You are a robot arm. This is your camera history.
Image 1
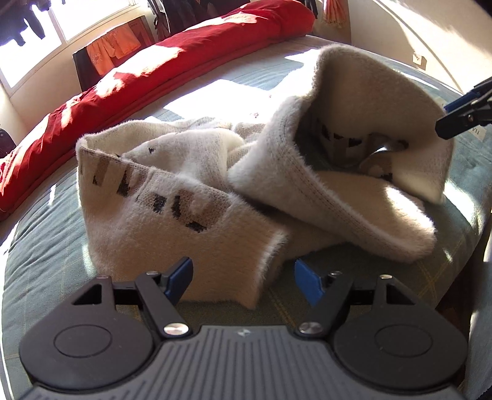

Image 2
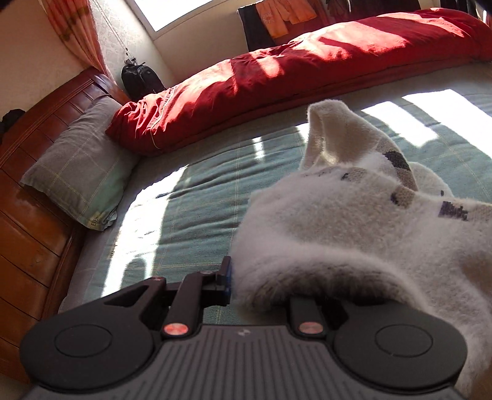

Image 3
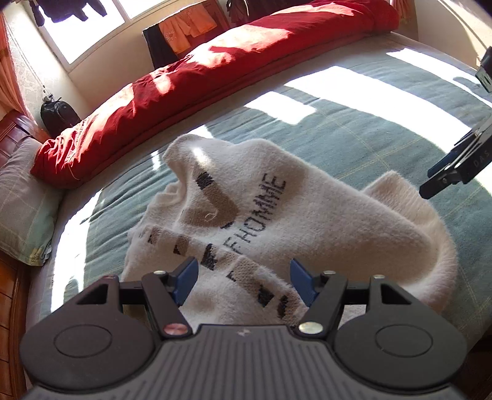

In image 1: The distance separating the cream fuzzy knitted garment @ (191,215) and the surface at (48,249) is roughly 41.2 centimetres.
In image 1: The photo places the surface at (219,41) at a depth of 65.8 centimetres.
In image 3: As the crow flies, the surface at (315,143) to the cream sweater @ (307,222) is 22.2 centimetres.
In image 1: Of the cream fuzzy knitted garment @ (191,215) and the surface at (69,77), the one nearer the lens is the cream fuzzy knitted garment @ (191,215).
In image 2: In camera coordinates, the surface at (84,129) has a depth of 71.4 centimetres.
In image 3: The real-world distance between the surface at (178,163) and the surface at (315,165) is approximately 25.5 centimetres.
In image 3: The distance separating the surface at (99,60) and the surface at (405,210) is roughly 255.3 centimetres.
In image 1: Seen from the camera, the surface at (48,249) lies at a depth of 36.0 centimetres.
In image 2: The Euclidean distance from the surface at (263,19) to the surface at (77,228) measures 166.3 centimetres.
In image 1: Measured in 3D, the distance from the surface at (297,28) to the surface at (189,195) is 96.0 centimetres.
